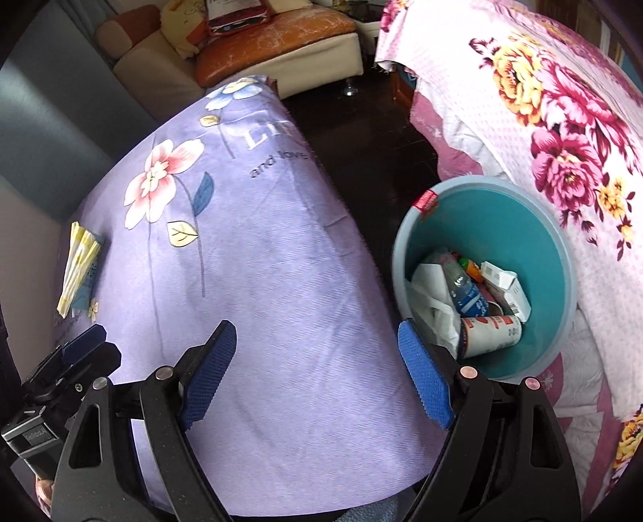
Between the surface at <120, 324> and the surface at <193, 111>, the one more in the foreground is the surface at <120, 324>.
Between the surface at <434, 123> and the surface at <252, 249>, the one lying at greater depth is the surface at <434, 123>.
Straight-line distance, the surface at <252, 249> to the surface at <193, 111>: 13.0 inches.
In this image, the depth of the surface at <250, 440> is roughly 6.0 inches.
